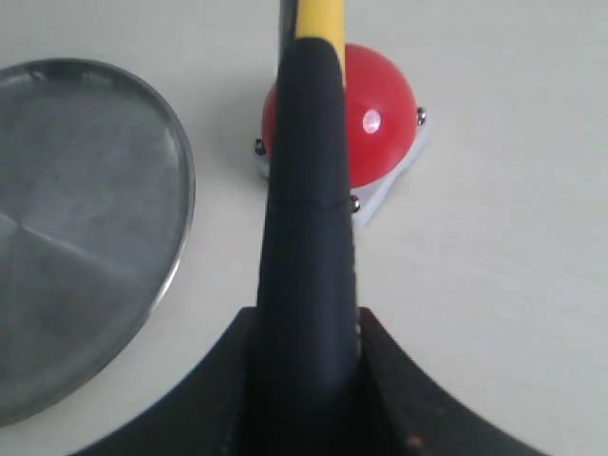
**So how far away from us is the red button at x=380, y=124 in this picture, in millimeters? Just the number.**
247

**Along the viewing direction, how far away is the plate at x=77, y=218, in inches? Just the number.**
12.5

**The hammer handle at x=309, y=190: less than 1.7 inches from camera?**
no

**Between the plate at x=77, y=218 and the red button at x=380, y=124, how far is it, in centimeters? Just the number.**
21.2

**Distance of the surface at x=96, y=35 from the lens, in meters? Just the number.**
0.397

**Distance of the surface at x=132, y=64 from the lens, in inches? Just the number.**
14.9

